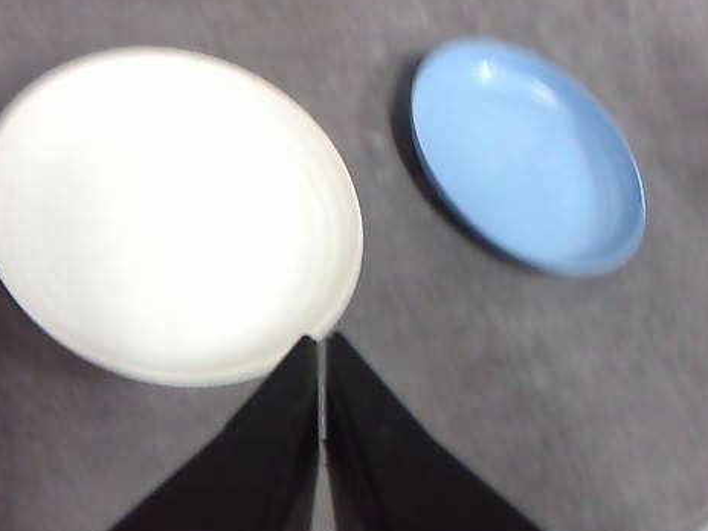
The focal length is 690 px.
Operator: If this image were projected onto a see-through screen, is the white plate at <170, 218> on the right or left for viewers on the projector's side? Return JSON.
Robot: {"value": "left"}
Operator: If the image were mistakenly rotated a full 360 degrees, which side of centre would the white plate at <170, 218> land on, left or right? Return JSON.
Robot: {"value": "left"}
